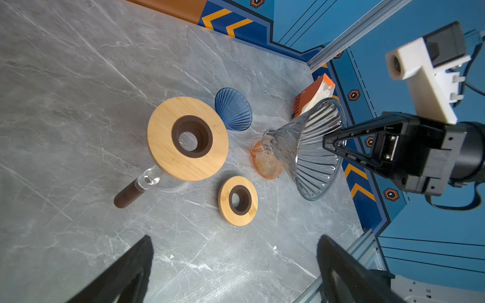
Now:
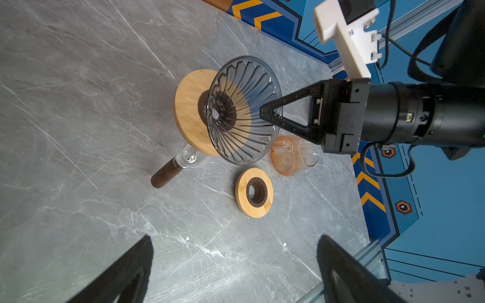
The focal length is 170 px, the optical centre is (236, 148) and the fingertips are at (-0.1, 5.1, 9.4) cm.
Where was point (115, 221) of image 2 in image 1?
[93, 250]
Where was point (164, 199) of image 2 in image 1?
[144, 220]
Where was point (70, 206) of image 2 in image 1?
[43, 241]
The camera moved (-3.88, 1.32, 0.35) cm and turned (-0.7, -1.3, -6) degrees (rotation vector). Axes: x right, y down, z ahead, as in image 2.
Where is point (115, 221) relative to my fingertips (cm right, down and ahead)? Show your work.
Same point in image 1: (93, 250)
Lens distortion: small
Corrected for the turn = (93, 250) rotated by (0.7, 1.3, 6) degrees = (91, 230)
Parallax in x = 91 - 115 = -24 px
Pixels from centre = 91 - 236 = -145 px
Depth = (focal length * move right - pixels from centre * move ahead) / parallax = (170 * (-3.88) - (-145) * 0.35) / (-24) = (-659.6 - (-50.75)) / (-24) = -608.85 / (-24) = 25.4 cm
Right of the camera ≈ -18.1 cm
Down from the camera ≈ 10.3 cm
Offset = (right, down, depth) - fingertips = (-18.1, 10.3, 25.4) - (-0.1, 5.1, 9.4) = (-18.0, 5.2, 16.0) cm
Between the fingers? no
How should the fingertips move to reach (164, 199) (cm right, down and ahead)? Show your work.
Same point in image 1: (144, 220)
Lens distortion: small
Corrected for the turn = (144, 220) rotated by (0.7, 1.3, 6) degrees = (143, 207)
Parallax in x = 143 - 164 = -21 px
Pixels from centre = 143 - 236 = -93 px
Depth = (focal length * move right - pixels from centre * move ahead) / parallax = (170 * (-3.88) - (-93) * 0.35) / (-21) = (-659.6 - (-32.55)) / (-21) = -627.05 / (-21) = 29.9 cm
Right of the camera ≈ -12.6 cm
Down from the camera ≈ 8.4 cm
Offset = (right, down, depth) - fingertips = (-12.6, 8.4, 29.9) - (-0.1, 5.1, 9.4) = (-12.5, 3.3, 20.5) cm
Between the fingers? no
